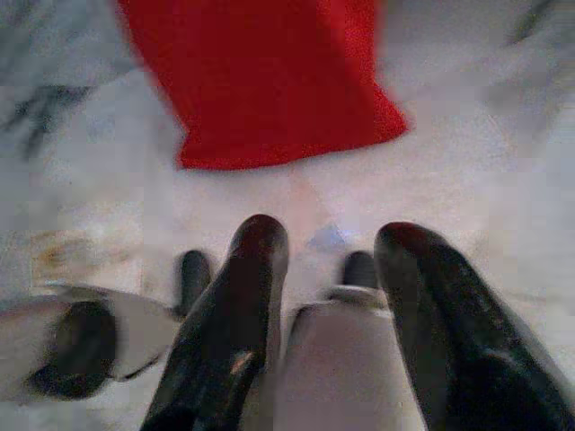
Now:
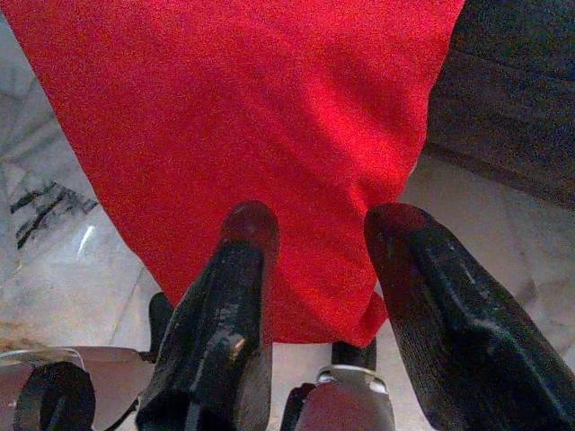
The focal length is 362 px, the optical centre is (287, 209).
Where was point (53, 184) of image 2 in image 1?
[38, 89]
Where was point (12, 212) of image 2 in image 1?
[6, 130]
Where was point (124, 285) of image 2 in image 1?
[144, 150]
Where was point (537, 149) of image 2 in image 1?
out of view
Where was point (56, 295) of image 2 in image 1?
[82, 188]
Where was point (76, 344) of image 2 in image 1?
[118, 222]
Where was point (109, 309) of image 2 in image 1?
[138, 178]
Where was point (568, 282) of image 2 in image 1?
out of view
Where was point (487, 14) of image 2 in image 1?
out of view
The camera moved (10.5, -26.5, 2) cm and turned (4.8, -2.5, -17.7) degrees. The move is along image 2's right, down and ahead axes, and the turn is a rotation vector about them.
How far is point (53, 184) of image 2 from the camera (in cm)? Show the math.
Match in image 1: (38, 89)
Lens distortion: small
With the camera's turn undone = (38, 89) rotated by (-4.8, 2.5, 17.7) degrees = (108, 61)
Parallax in y = 61 − 184 = -123 px
Pixels from centre = 61 − 209 = -148 px
Depth = (focal length × move down − pixels from centre × move ahead) ÷ parallax = (362 × (-26.5) − (-148) × 2) ÷ (-123) = (-9593 − (-296)) ÷ (-123) = -9297 ÷ (-123) = 75.6 cm
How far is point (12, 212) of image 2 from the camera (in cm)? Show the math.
Match in image 1: (6, 130)
Lens distortion: small
With the camera's turn undone = (6, 130) rotated by (-4.8, 2.5, 17.7) degrees = (67, 88)
Parallax in y = 88 − 212 = -124 px
Pixels from centre = 88 − 209 = -121 px
Depth = (focal length × move down − pixels from centre × move ahead) ÷ parallax = (362 × (-26.5) − (-121) × 2) ÷ (-124) = (-9593 − (-242)) ÷ (-124) = -9351 ÷ (-124) = 75.4 cm
